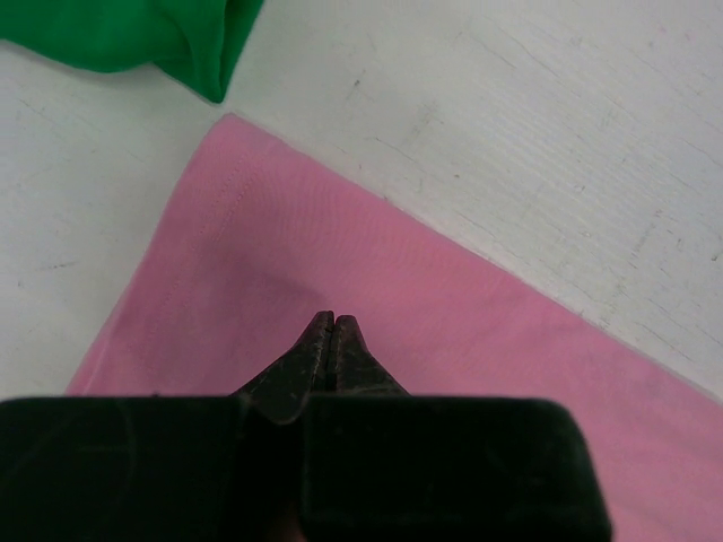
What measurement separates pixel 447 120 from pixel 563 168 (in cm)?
5.3

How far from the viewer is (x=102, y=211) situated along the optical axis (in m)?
0.179

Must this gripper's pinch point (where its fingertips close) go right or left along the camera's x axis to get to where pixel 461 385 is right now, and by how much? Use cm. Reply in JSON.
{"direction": "right", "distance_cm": 5.1}

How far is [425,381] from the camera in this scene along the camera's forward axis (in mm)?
187

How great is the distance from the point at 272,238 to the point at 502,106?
109mm

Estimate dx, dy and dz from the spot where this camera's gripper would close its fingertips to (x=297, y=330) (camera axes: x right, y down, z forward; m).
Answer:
(-0.017, 0.006, 0.031)

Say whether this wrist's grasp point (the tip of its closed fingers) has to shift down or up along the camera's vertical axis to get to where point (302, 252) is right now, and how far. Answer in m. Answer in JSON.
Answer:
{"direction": "up", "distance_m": 0.026}

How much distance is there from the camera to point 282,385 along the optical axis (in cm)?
8.7

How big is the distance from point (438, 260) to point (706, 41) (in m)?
0.146

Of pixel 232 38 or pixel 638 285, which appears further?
pixel 638 285

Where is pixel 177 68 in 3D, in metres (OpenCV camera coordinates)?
(-0.065, -0.076, 0.162)

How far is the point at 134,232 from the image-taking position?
180 mm

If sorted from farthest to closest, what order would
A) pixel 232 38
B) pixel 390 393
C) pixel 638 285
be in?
pixel 638 285, pixel 232 38, pixel 390 393

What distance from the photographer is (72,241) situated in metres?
0.179

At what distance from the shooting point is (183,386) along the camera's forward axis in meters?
0.177

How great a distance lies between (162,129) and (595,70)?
18.1 cm

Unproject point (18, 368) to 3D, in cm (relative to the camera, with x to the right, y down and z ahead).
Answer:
(-13.8, 3.9, 18.1)

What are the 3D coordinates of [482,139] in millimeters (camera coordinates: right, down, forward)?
(54, -56, 184)

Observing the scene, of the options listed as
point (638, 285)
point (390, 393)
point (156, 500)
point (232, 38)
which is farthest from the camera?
point (638, 285)

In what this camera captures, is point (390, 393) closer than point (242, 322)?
Yes

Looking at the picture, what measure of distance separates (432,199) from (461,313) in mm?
49

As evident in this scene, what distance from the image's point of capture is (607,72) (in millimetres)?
184

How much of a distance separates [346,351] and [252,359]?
0.084 metres

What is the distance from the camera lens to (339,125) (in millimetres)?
181

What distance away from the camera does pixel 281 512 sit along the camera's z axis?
0.060m

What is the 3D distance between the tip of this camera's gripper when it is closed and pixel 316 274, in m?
0.036

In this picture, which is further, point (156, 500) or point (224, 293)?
point (224, 293)
